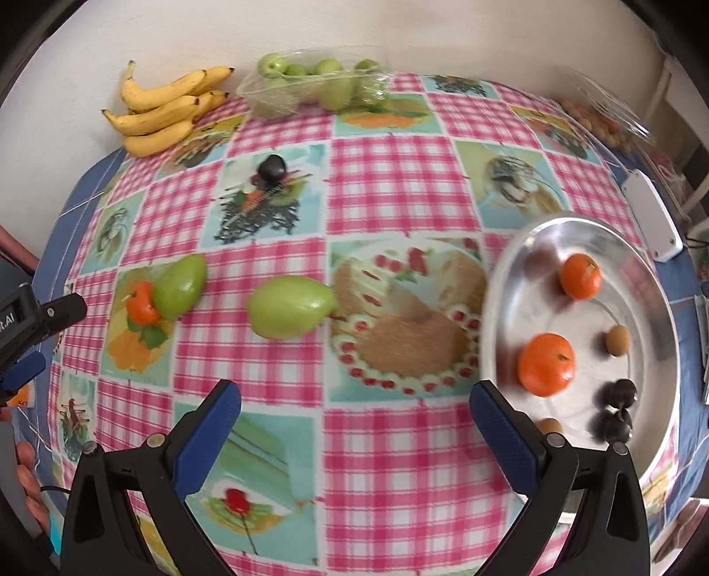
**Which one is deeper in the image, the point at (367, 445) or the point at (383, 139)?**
The point at (383, 139)

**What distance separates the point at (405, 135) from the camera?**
241 mm

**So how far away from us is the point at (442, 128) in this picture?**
242 mm

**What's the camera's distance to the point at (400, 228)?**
203 mm

